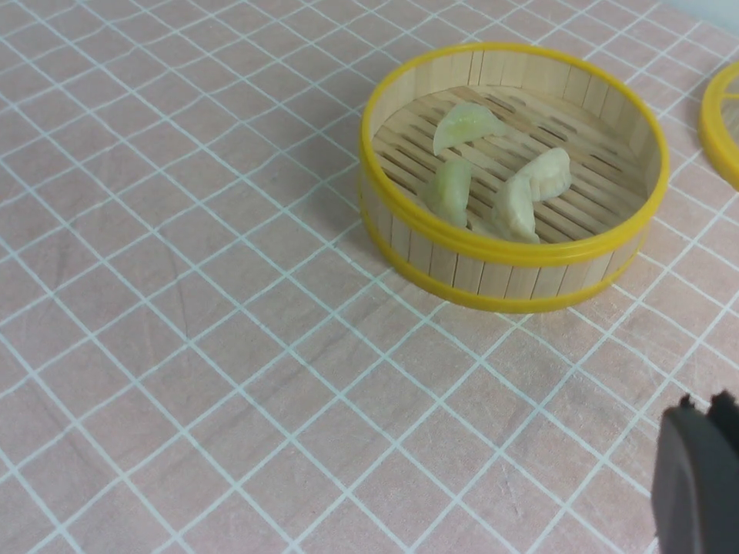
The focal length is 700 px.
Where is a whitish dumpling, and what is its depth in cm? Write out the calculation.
Location: (469, 121)
Opposite edges: (459, 103), (470, 141)
Size in pixels = sqrt((470 - 459)^2 + (141 - 103)^2) = 40 px
True size ≈ 2.9 cm
Depth = focal length * true size / size in pixels = 700 * 2.9 / 40 = 50.8 cm
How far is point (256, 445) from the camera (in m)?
0.410
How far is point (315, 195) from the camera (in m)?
0.531
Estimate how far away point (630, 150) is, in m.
0.532
